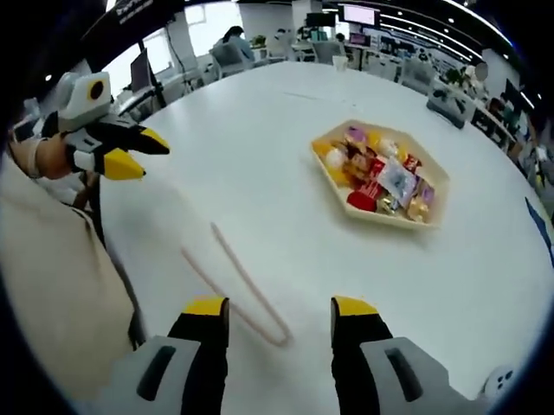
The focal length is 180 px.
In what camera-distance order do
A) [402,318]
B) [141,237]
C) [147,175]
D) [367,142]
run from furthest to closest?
[147,175]
[367,142]
[141,237]
[402,318]

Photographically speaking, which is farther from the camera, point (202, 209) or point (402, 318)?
point (202, 209)

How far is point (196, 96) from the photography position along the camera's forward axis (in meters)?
0.58

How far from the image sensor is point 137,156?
36.0cm

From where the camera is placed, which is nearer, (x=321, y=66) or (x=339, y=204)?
(x=339, y=204)

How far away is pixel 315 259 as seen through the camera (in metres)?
0.18

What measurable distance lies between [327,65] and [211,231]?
42.77 inches

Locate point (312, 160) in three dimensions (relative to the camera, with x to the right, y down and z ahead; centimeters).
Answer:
(4.8, -8.0, 26.2)

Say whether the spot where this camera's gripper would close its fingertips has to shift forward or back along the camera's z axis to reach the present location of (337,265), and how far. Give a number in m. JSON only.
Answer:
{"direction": "forward", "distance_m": 0.043}

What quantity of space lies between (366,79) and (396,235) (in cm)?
76.2

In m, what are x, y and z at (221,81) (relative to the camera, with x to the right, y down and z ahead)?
(-0.281, -0.642, 0.685)

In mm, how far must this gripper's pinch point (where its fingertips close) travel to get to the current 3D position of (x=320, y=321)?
50

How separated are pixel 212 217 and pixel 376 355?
21.6cm

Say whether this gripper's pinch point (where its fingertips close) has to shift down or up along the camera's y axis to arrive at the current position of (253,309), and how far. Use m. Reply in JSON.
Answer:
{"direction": "down", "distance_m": 0.033}

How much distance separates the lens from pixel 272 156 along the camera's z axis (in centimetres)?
27.4

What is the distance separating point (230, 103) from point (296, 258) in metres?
0.48

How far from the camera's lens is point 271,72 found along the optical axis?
2.228 ft

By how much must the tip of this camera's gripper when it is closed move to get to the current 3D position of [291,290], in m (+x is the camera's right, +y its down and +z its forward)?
(0.000, 0.016, 0.034)

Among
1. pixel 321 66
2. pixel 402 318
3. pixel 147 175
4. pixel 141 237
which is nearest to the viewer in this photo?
pixel 402 318

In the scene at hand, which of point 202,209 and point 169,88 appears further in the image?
point 169,88

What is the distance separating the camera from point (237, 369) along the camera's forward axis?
119mm

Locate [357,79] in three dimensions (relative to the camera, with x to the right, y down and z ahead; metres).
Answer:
(0.333, -0.575, 0.570)

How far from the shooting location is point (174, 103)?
1.968 feet

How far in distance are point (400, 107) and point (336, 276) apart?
21.14 inches

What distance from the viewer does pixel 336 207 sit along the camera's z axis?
0.689 ft

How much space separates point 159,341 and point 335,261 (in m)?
0.16

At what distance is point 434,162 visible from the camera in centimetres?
20.3
